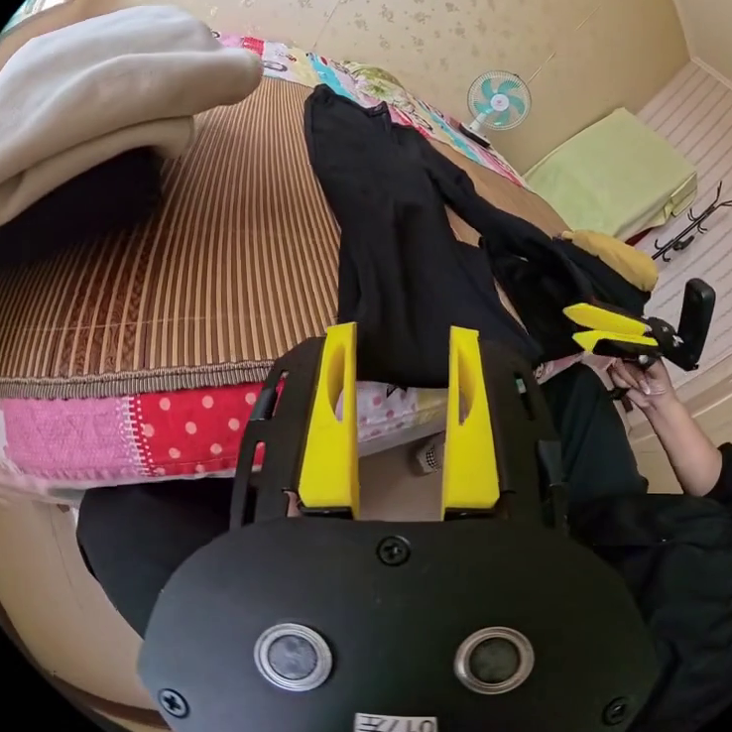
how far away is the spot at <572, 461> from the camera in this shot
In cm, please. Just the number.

40.5

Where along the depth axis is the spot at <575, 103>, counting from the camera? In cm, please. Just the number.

107.2

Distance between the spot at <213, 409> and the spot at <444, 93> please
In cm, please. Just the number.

191.5

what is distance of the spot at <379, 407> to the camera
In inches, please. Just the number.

10.6

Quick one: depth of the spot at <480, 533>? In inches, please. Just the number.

2.0

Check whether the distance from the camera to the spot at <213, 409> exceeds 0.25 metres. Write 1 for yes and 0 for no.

0

